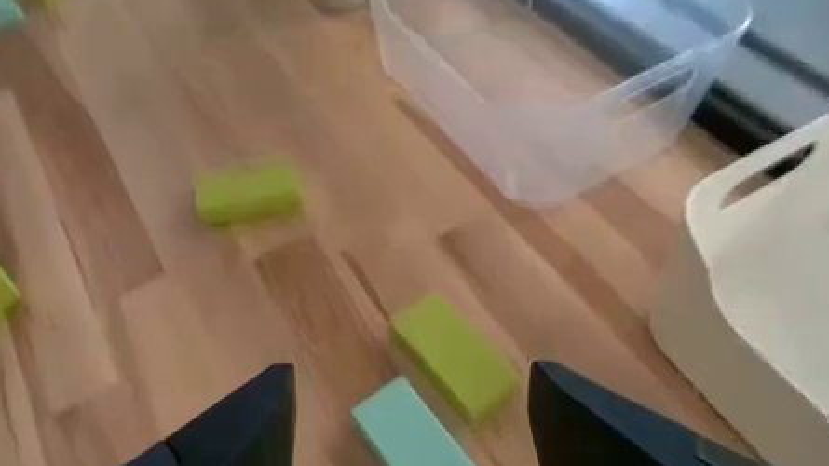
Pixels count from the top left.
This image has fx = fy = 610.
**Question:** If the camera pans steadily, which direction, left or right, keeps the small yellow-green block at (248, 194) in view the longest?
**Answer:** left

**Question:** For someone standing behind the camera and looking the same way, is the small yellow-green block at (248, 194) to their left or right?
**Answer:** left

